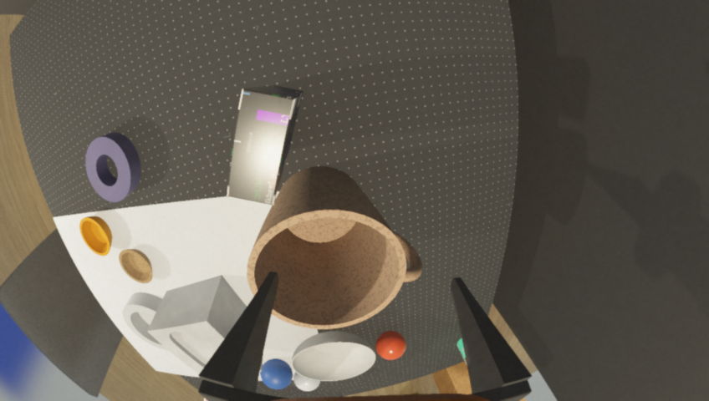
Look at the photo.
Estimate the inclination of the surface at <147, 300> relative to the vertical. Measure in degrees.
Around 0 deg
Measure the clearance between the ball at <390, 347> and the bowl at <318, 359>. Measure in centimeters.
Around 0.7 cm
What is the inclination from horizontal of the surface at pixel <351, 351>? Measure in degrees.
Around 35 deg
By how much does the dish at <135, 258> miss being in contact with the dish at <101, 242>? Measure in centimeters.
Around 1.3 cm
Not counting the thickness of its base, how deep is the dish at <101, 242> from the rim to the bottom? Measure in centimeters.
Around 1.4 cm
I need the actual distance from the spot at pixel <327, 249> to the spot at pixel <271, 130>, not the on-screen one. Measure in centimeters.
Around 15.8 cm
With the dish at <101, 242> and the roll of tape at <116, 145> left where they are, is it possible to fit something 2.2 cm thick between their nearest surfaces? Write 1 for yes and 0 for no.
1
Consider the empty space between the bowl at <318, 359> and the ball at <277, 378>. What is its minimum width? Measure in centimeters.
Around 2.0 cm
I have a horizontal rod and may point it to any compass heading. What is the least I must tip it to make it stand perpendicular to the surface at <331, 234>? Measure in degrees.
Around 90 deg
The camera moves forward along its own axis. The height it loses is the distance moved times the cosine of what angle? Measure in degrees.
Around 27 deg
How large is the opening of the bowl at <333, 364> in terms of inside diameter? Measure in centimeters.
Around 10.9 cm
